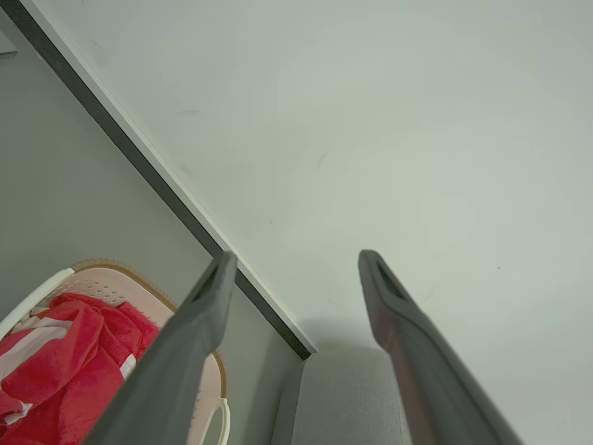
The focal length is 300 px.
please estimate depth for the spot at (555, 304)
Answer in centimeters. ~69.6 cm.
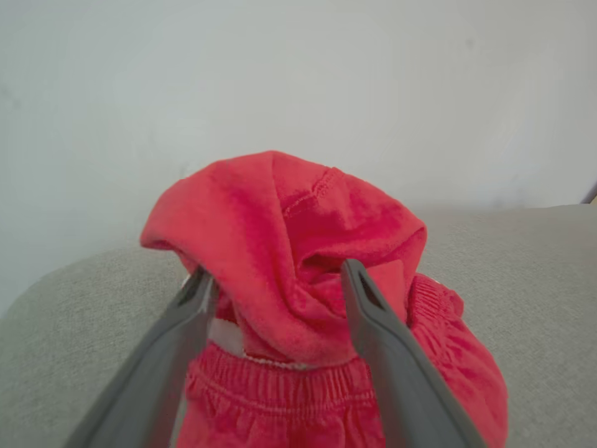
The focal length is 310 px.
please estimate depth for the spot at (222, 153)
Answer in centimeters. ~34.1 cm.
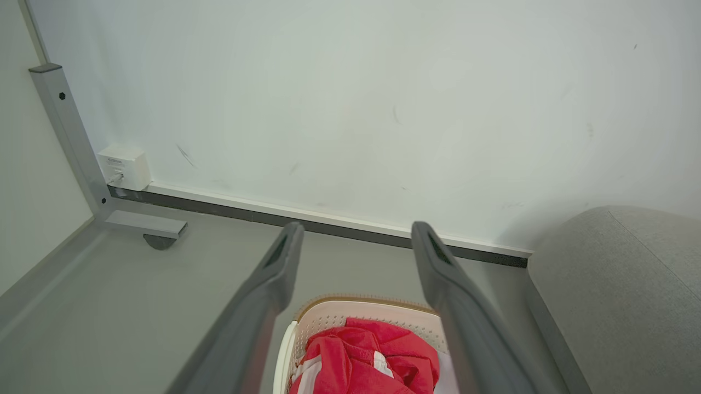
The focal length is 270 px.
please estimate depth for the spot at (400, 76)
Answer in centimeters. ~52.9 cm.
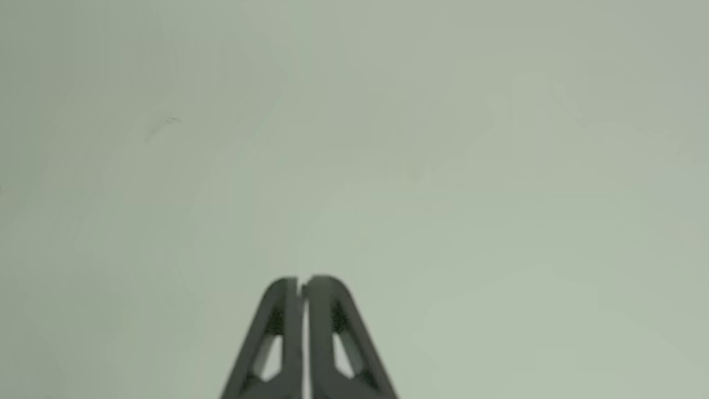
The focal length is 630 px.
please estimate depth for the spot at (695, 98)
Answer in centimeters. ~62.7 cm.
